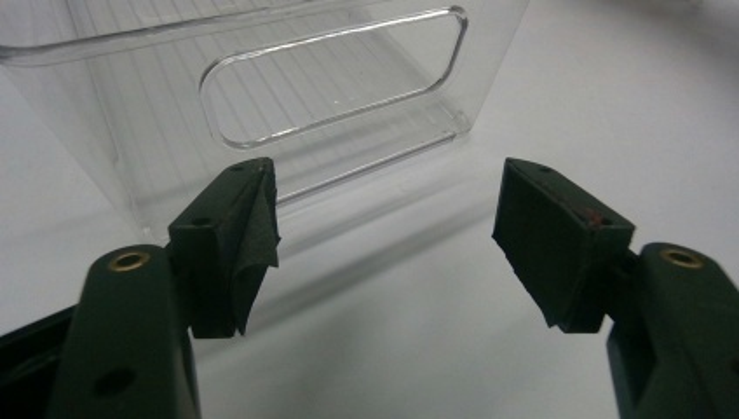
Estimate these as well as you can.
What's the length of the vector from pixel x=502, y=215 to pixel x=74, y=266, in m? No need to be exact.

about 0.14m

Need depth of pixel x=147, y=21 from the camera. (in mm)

about 204mm

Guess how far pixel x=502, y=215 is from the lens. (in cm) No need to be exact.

about 11cm

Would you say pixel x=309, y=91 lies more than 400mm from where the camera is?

no

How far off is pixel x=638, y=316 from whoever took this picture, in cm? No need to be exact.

about 7cm

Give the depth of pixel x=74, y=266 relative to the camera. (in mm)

about 126mm

